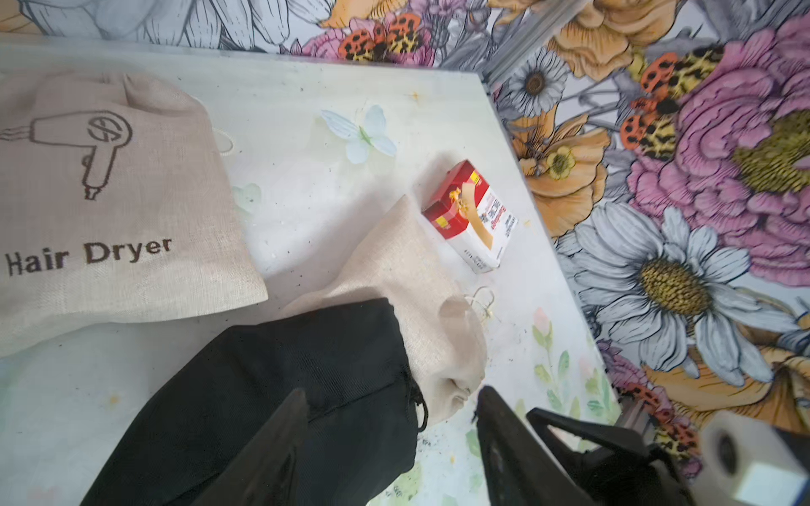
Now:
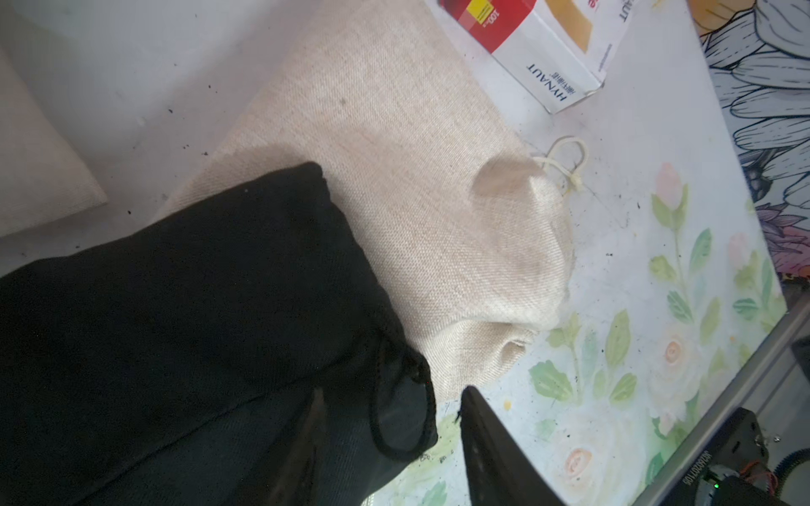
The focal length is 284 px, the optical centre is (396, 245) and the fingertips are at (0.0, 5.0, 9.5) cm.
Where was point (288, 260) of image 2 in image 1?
[368, 338]
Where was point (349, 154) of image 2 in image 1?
[393, 293]
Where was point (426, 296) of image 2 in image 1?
[423, 360]
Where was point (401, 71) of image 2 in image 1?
[412, 257]
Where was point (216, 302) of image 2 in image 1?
[334, 354]
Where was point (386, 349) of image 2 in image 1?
[405, 384]
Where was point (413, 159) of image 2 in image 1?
[415, 296]
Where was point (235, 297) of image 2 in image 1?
[342, 352]
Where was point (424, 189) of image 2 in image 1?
[421, 311]
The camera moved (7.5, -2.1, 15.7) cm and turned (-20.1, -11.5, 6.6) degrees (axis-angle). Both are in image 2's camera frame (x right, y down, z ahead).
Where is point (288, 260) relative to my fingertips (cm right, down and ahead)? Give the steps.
Same point in image 1: (368, 338)
Lens distortion: small
Corrected for the turn = (368, 338) rotated by (20.1, 11.5, -6.6) degrees = (430, 234)
Parallax in x = 430 − 288 = 142 px
Pixels from centre = 430 − 396 = 34 px
Depth = (focal length × move right − pixels from centre × move ahead) ÷ parallax = (284 × 7.5 − 34 × 15.7) ÷ 142 = (2130 − 533.8) ÷ 142 = 1596.2 ÷ 142 = 11.2 cm
Right of the camera = (x − centre x) × depth ÷ focal length = (288 − 396) × 11.2 ÷ 284 = -4.3 cm
Down from the camera = (y − centre y) × depth ÷ focal length = (260 − 245) × 11.2 ÷ 284 = 0.6 cm
Offset = (right, down, depth) − fingertips = (-4.3, 0.6, 11.2) − (0.0, 5.0, 9.5) = (-4.3, -4.4, 1.7) cm
Would closing now pinch that exact spot? no
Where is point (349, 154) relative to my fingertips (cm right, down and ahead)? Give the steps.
Same point in image 1: (393, 293)
Lens distortion: small
Corrected for the turn = (393, 293) rotated by (20.1, 11.5, -6.6) degrees = (451, 189)
Parallax in x = 451 − 349 = 102 px
Pixels from centre = 451 − 396 = 55 px
Depth = (focal length × move right − pixels from centre × move ahead) ÷ parallax = (284 × 7.5 − 55 × 15.7) ÷ 102 = (2130 − 863.5) ÷ 102 = 1266.5 ÷ 102 = 12.4 cm
Right of the camera ≈ -2.1 cm
Down from the camera ≈ -3.7 cm
Offset = (right, down, depth) − fingertips = (-2.1, -3.7, 12.4) − (0.0, 5.0, 9.5) = (-2.1, -8.7, 2.9) cm
Would closing now pinch that exact spot? no
